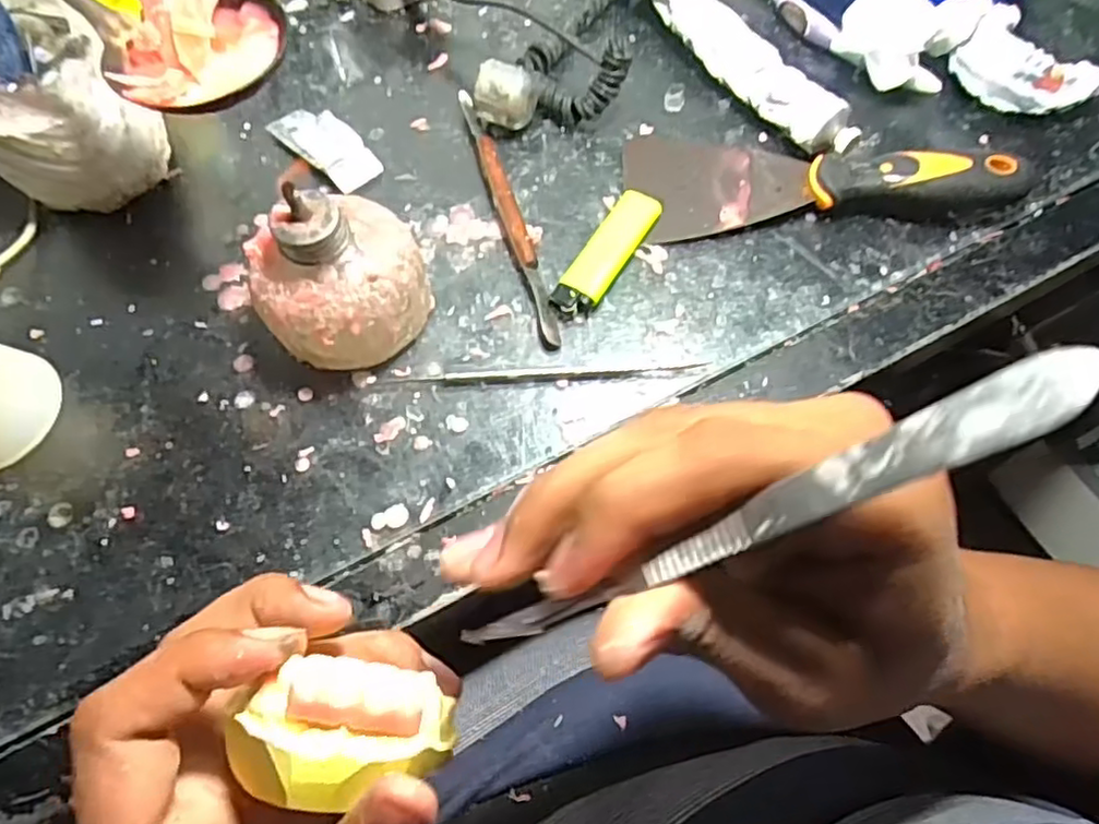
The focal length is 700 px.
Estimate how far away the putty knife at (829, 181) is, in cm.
37.4
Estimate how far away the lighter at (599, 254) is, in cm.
35.7
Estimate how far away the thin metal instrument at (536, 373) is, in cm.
33.6
